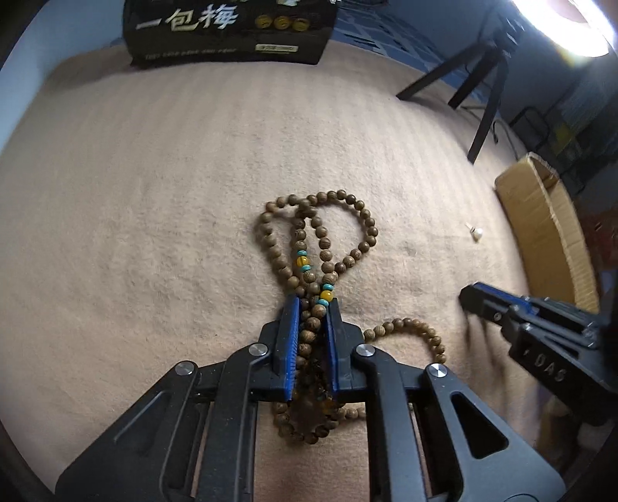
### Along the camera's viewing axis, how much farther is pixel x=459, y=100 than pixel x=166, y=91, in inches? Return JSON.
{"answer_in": 4.2}

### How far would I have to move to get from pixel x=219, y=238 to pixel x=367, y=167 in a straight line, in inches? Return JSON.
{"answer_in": 4.6}

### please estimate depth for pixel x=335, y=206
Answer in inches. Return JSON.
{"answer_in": 5.7}

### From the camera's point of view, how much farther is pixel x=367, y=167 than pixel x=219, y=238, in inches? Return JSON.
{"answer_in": 1.8}

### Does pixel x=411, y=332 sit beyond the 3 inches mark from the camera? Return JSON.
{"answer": true}

